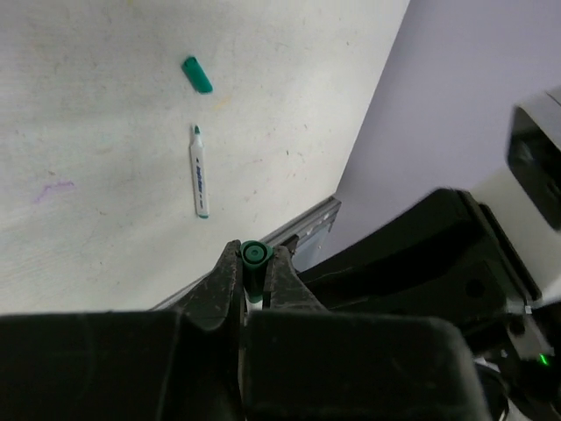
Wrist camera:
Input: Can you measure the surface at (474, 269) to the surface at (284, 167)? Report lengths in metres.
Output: Roughly 0.377 metres.
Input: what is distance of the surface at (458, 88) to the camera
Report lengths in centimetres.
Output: Roughly 60.2 centimetres.
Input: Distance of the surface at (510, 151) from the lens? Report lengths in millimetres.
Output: Roughly 149 millimetres.
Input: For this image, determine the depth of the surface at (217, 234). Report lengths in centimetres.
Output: Roughly 43.3 centimetres.
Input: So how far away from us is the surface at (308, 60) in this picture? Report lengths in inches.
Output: Roughly 15.9 inches.
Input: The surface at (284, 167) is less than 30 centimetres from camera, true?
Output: Nope.
